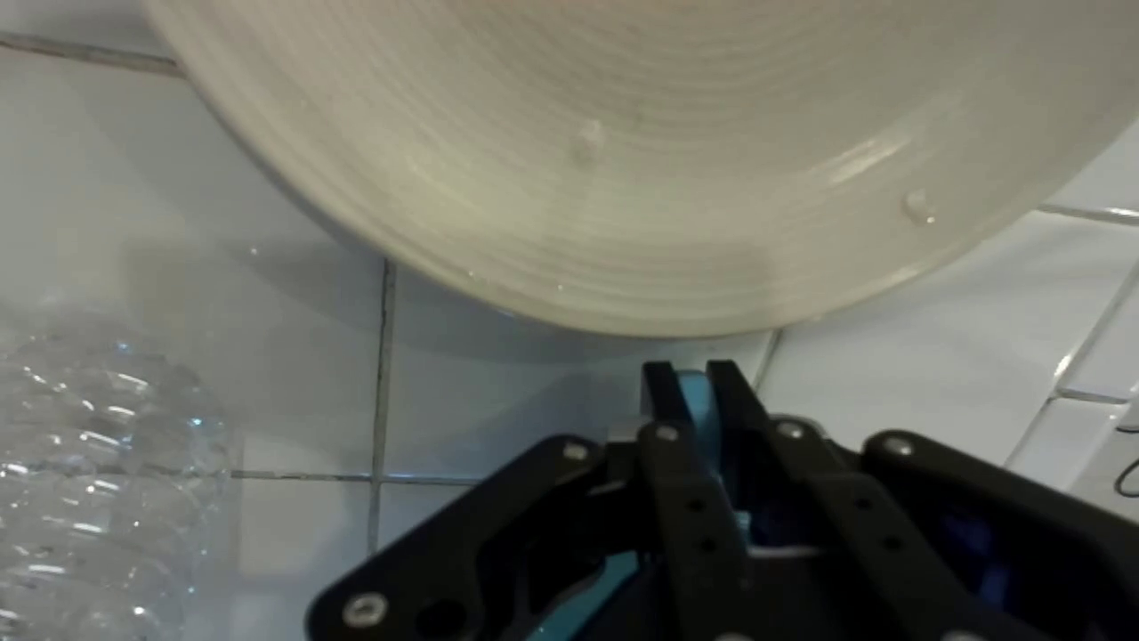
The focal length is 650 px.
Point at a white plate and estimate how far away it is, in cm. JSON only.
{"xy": [662, 167], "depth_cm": 15.0}
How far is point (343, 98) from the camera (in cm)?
12.4
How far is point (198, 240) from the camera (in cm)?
15.4
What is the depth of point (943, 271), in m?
0.19
